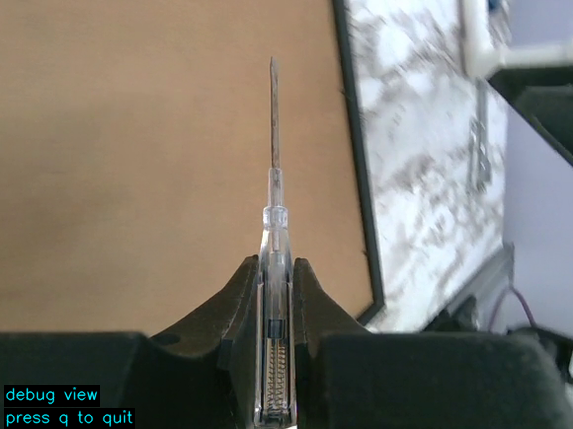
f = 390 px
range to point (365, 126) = 14 in
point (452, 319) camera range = 22 in
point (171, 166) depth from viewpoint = 8 in
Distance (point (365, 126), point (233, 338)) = 12 in
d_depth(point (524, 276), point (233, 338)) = 26 in
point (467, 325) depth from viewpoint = 23 in
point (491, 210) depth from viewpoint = 25 in
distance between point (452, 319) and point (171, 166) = 19 in
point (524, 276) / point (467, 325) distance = 10 in
